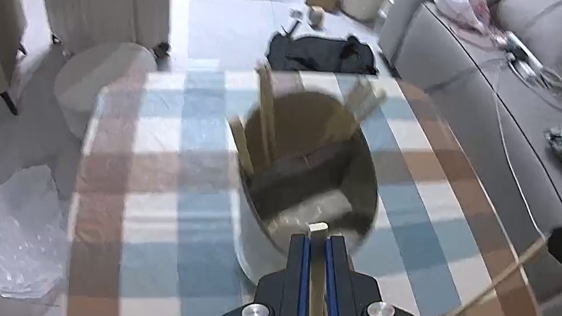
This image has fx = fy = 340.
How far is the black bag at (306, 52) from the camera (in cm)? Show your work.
Real size ≈ 35.9 cm
Opposite edges: (268, 51), (373, 56)
Apparent size = sqrt((373 - 268)^2 + (56 - 51)^2) = 105 px
Distance from the camera = focal length * real size / apparent size = 340 * 35.9 / 105 = 116.2 cm
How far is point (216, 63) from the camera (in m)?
1.09
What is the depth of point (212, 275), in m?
0.32
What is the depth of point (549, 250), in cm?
15.5
